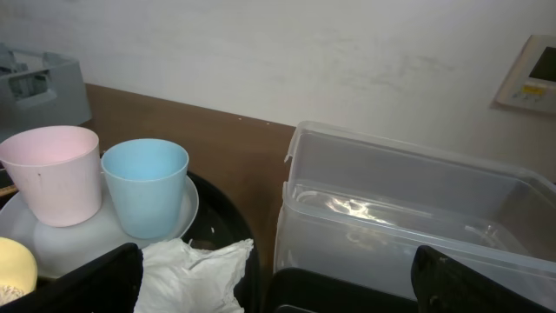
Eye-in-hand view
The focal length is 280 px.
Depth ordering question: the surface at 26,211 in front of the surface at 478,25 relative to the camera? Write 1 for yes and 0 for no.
1
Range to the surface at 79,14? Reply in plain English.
The range from the camera to the surface at 79,14 is 0.582 m.
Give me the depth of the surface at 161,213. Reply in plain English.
Seen from the camera, the surface at 161,213 lies at a depth of 0.274 m.
